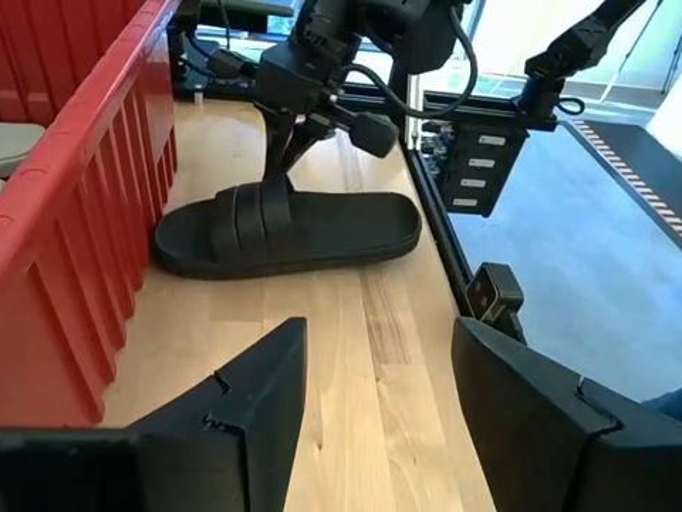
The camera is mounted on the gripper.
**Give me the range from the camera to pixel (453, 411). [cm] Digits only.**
8.9

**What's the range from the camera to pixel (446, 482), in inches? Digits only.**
13.2

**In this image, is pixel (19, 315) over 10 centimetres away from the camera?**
Yes

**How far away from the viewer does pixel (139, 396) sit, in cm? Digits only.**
34.0

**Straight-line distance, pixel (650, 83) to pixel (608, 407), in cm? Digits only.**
474.8

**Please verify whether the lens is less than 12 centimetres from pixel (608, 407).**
Yes

